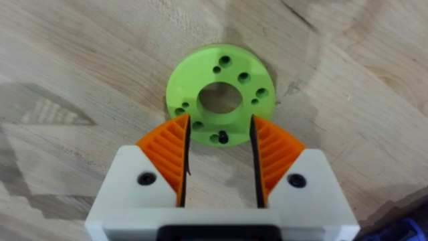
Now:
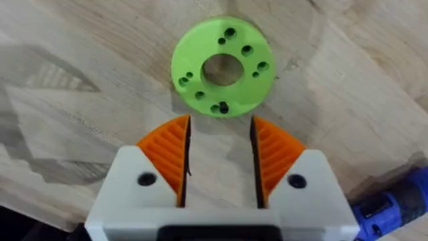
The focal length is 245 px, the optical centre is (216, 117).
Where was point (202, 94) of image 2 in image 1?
[200, 124]
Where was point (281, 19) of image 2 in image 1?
[278, 43]
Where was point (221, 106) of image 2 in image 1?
[221, 135]
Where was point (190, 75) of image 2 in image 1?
[187, 105]
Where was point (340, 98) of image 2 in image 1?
[348, 121]
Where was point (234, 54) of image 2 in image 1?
[230, 82]
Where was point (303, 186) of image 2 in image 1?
on the gripper
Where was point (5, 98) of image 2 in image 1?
[2, 135]
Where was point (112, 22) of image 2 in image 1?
[104, 55]
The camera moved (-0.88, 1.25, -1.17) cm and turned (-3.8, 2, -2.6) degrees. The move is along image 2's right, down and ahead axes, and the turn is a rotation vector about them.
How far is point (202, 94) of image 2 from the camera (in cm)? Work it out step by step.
Same point in image 1: (200, 124)
Lens distortion: small
Without the rotation = (200, 124) rotated by (3.8, -2, 2.6) degrees = (191, 107)
Shift in y = 107 − 94 = 13 px
Pixels from centre = 107 − 117 = -10 px
Depth = (focal length × move down − pixels from centre × move ahead) / shift = (245 × 1.25 − (-10) × (-1.17)) / 13 = (306.25 − 11.7) / 13 = 294.55 / 13 = 22.7 cm
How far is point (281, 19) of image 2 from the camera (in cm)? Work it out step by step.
Same point in image 1: (278, 43)
Lens distortion: small
Without the rotation = (278, 43) rotated by (3.8, -2, 2.6) degrees = (274, 28)
Shift in y = 28 − 19 = 9 px, too small to triangulate
Estimated depth ≈ 21.0 cm
